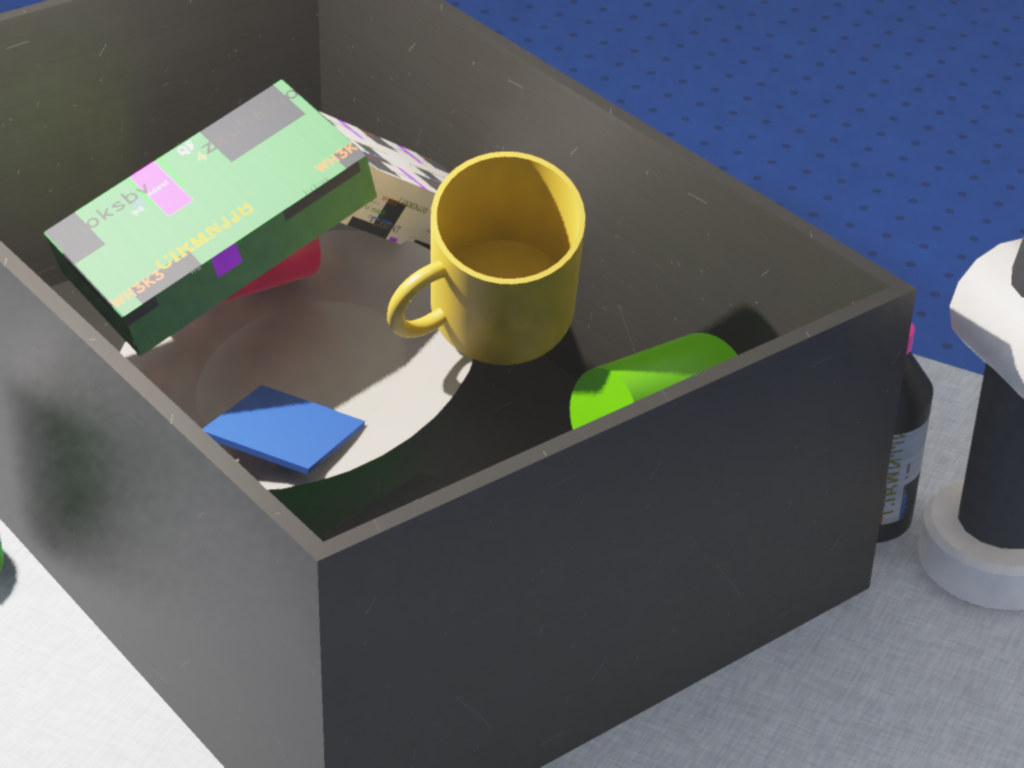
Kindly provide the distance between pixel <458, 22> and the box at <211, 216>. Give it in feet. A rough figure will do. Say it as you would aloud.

One foot

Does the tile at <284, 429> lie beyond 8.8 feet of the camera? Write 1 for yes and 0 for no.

0

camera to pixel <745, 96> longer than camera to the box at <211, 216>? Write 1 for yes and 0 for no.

1

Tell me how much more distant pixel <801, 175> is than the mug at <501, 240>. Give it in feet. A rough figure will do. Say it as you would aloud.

Five feet

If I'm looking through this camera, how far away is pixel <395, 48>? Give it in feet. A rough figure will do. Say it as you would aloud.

Five feet

